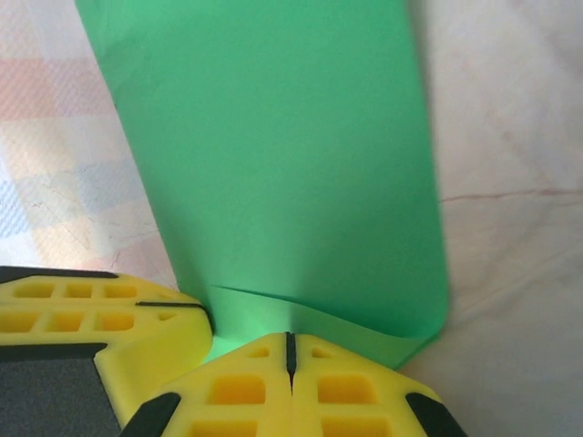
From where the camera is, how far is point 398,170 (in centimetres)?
6.2

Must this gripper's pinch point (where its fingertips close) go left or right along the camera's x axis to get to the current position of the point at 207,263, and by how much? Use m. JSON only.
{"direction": "left", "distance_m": 0.027}

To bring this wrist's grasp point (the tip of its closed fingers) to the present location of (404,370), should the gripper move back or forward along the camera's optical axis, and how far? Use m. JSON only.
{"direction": "back", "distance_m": 0.017}

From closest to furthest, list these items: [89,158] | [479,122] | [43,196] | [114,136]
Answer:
[479,122] < [114,136] < [89,158] < [43,196]

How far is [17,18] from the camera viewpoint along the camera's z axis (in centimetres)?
15.4

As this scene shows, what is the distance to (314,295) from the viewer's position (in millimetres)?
85

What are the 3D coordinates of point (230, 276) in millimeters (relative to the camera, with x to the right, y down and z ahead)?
(-17, 17, 106)

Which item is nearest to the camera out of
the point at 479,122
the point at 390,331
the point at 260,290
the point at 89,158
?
the point at 479,122

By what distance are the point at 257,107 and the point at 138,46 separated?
0.157ft

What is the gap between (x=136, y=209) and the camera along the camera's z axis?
136mm

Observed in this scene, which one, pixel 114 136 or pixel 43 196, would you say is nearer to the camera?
pixel 114 136

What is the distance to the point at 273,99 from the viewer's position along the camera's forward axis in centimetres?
7.5

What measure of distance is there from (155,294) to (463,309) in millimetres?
96

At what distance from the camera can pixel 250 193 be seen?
0.09 metres

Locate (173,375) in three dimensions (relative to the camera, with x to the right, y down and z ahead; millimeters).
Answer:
(-34, 46, 105)

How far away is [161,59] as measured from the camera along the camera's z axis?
9.6 cm

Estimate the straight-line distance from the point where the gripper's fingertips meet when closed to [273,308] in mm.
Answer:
13

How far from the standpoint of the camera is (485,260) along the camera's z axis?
2.26 inches

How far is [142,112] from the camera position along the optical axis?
0.11 metres

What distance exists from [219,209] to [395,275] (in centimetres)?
5.3

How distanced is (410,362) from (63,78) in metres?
0.16

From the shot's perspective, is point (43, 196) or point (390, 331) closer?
point (390, 331)

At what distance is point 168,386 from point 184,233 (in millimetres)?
59

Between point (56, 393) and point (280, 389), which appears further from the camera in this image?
point (56, 393)

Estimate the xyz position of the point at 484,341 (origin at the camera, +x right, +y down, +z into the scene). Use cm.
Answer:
(3.4, 2.1, 6.2)

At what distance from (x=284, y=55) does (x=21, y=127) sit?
7.91 inches

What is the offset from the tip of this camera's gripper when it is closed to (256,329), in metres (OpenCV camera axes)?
(-0.011, -0.003, 0.013)
